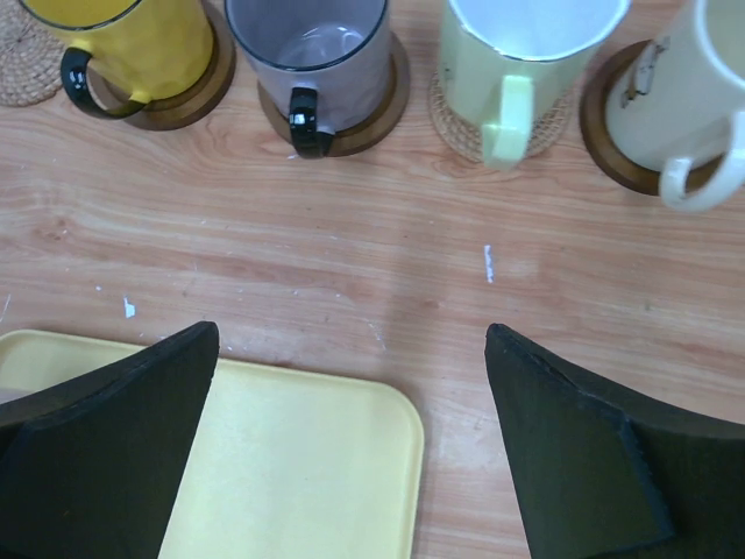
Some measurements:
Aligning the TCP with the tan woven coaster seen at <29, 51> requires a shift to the left.
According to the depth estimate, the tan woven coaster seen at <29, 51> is 13.6 inches from the camera.
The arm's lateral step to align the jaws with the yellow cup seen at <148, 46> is 5.0 inches to the left.
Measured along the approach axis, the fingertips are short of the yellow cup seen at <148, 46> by 7.8 inches.
